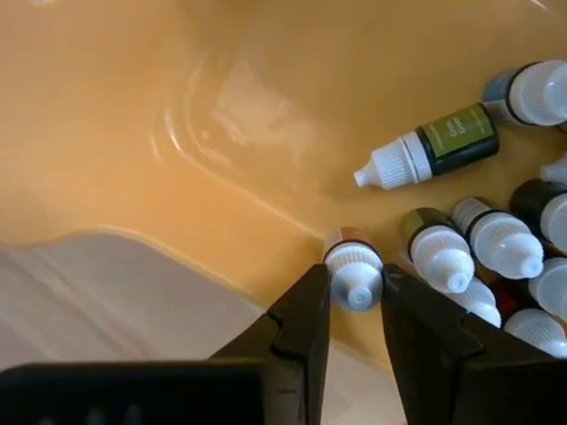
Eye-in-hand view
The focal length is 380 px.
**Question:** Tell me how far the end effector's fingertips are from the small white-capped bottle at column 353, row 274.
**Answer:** Around 7 millimeters.

